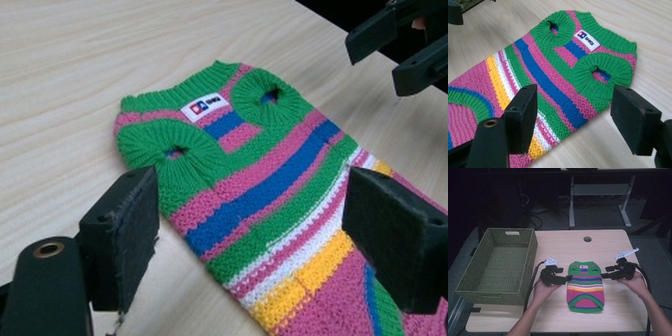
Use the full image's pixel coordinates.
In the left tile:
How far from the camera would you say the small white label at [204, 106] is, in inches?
8.6
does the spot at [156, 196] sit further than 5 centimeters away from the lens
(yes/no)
Yes
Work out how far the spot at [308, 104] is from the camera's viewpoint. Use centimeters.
25.8
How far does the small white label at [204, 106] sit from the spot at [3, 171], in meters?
0.127
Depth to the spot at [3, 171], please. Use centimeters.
16.3
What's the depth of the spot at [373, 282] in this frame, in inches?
6.8
